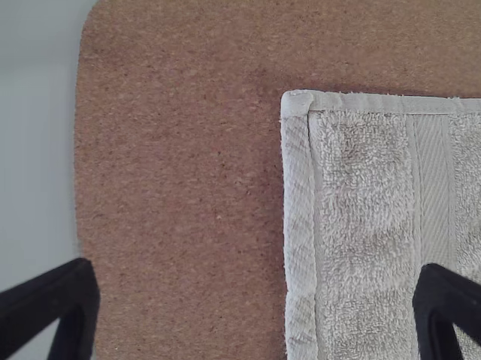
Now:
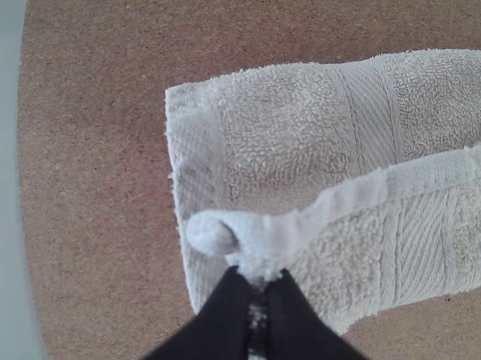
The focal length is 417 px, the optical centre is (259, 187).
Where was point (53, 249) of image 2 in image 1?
out of view
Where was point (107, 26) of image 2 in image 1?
[196, 237]
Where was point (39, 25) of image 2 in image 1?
[100, 219]
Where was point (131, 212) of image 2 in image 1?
out of view
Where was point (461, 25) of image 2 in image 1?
out of view
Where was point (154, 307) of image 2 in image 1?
out of view
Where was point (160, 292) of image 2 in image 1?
out of view
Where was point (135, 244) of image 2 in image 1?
out of view
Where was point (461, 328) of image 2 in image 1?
out of view
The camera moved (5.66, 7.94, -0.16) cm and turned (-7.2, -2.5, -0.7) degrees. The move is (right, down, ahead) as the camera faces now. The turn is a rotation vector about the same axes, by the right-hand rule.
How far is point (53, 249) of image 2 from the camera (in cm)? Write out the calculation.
Match in image 1: out of view, so can't triangulate
Estimated depth: about 18.9 cm
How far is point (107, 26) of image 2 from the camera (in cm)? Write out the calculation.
Match in image 1: (196, 237)
Lens distortion: too large to triangulate
Estimated depth: about 18.0 cm
